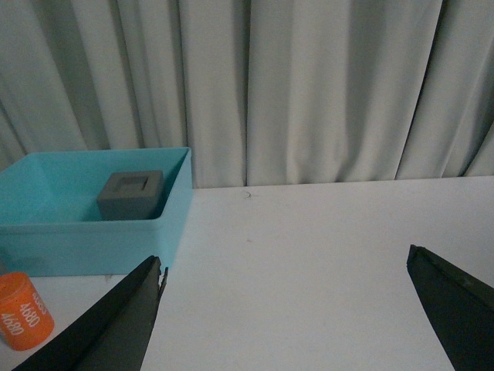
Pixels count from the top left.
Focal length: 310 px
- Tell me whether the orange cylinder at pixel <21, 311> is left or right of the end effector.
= left
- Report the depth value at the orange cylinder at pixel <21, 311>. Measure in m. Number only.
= 0.332
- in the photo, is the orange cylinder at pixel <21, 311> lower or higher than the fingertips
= lower
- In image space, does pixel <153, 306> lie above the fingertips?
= no
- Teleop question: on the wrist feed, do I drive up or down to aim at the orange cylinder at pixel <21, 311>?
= down
